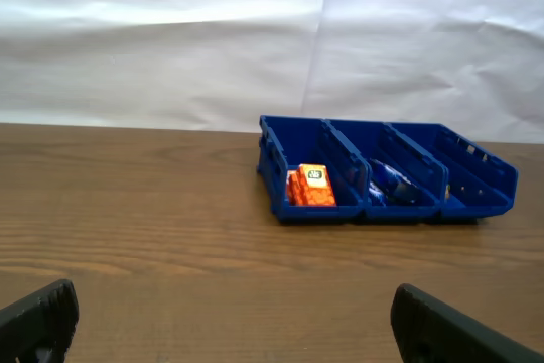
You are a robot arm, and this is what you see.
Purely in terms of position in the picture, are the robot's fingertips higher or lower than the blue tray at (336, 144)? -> Lower
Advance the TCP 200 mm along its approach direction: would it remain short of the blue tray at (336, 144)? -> Yes
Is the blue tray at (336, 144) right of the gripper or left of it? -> Right
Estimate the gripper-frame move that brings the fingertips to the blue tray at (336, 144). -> Right 122 mm / down 74 mm / forward 345 mm
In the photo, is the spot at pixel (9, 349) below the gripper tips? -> Yes
